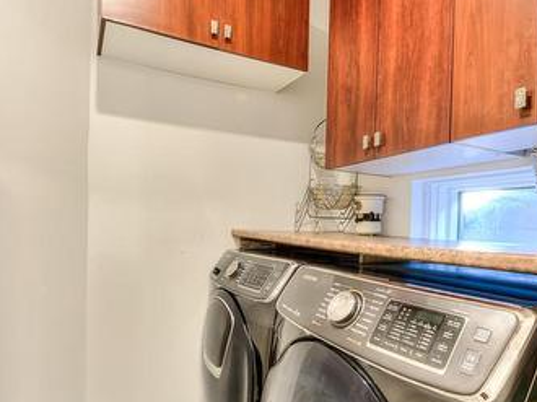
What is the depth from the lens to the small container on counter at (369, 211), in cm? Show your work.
Edge pixels: (370, 193), (370, 235)
Physical size across the view ≈ 21.8 cm
Size in the image = 235 − 193 = 42 px
Focal length ≈ 380 px
Depth = focal length × physical size / size in the image = 380 × 21.8 / 42 = 197.2 cm
